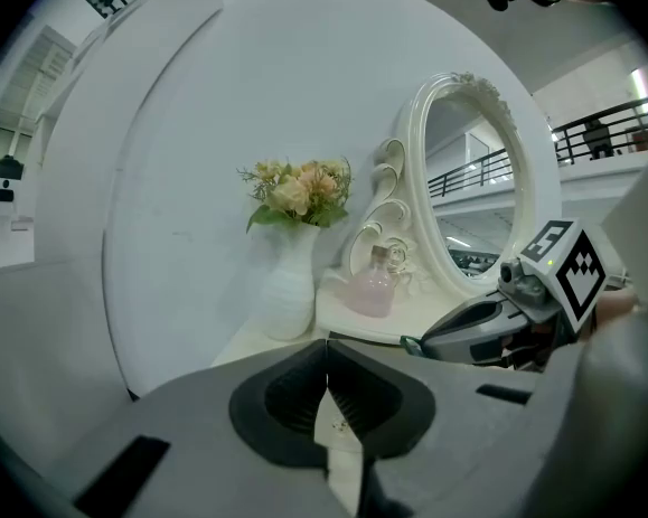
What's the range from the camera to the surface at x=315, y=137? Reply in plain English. The distance between the lens and the surface at x=315, y=137 is 31.6 cm.
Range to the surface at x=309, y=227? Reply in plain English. The depth at the surface at x=309, y=227 is 26.3 cm.
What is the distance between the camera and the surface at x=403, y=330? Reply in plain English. Along the camera's viewing axis, the surface at x=403, y=330 is 21.5 cm out.
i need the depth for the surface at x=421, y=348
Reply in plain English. The range from the camera to the surface at x=421, y=348 is 15.0 cm.
